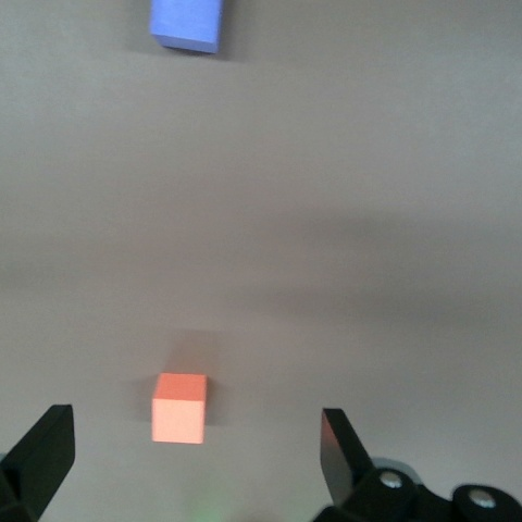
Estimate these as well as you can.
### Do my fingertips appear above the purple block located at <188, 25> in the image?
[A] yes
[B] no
B

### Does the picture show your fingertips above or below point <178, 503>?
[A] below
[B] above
B

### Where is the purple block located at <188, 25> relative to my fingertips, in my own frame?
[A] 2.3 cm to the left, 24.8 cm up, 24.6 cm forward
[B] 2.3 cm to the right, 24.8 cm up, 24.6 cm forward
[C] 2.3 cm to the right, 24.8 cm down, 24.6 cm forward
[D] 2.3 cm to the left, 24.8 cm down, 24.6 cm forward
A

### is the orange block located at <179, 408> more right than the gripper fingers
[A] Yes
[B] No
B

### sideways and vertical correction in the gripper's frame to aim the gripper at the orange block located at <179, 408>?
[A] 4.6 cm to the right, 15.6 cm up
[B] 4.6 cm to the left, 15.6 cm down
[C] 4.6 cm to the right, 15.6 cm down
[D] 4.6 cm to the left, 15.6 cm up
B

